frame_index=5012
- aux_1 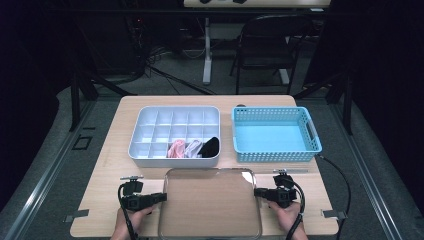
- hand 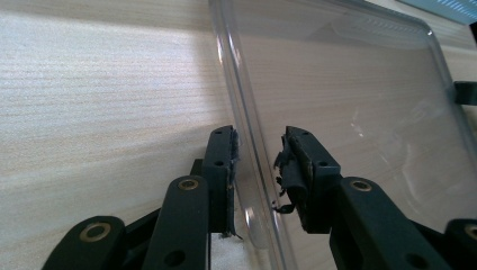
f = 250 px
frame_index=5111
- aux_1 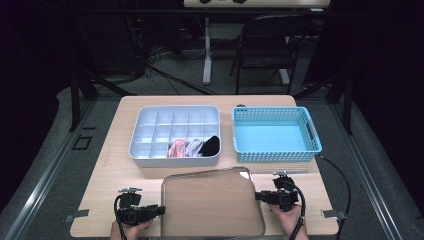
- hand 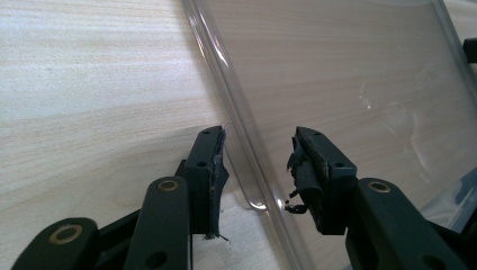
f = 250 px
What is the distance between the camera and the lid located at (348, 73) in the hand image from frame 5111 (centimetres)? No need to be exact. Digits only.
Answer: 18
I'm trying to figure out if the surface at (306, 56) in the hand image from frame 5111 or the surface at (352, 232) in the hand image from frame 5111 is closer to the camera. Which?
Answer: surface at (352, 232) in the hand image from frame 5111
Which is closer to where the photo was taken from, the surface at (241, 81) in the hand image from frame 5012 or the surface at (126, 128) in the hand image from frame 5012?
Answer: surface at (126, 128) in the hand image from frame 5012
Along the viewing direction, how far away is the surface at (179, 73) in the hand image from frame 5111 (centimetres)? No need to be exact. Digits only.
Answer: 11
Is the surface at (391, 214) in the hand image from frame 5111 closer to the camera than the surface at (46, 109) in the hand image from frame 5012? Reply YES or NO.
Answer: YES.
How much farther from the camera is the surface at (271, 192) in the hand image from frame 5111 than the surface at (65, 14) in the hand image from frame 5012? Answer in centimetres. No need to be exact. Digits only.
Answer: 4
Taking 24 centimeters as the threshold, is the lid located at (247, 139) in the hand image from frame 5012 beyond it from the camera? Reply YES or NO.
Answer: NO.
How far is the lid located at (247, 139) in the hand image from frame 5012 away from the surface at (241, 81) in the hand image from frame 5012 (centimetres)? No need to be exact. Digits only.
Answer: 3
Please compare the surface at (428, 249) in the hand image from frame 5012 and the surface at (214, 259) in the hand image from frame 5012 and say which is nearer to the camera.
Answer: surface at (428, 249) in the hand image from frame 5012
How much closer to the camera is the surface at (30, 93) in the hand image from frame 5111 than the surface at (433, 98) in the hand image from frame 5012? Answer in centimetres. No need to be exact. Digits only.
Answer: 17
